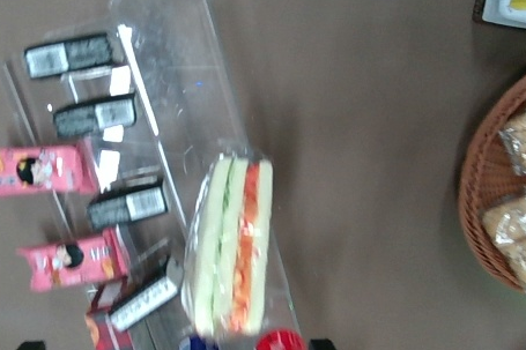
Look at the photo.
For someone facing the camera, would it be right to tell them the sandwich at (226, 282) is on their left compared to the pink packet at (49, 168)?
Yes
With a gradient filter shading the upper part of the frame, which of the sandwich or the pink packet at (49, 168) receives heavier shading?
The pink packet
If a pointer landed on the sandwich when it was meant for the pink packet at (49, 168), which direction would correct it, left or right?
Left
